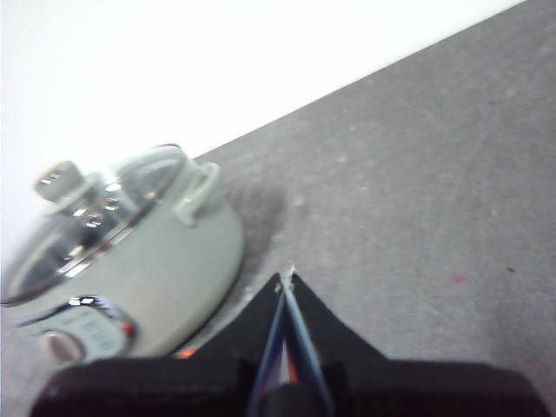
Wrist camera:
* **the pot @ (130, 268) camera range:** 33.1 centimeters
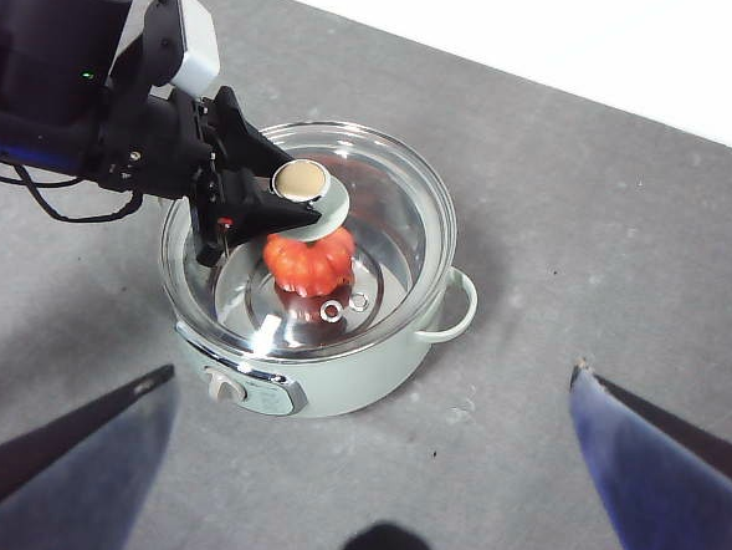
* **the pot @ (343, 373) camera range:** 42.8 centimeters
